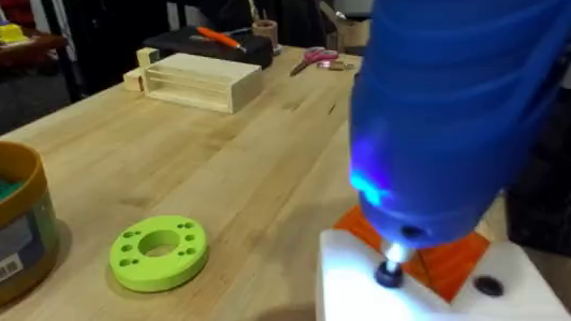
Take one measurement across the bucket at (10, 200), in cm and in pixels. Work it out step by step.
Real size ≈ 14.6 cm
Endpoints: (10, 142), (10, 302)
Size in the image = 302 − 142 = 160 px
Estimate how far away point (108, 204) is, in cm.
45.1
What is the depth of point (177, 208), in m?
0.45
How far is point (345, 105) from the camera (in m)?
0.71
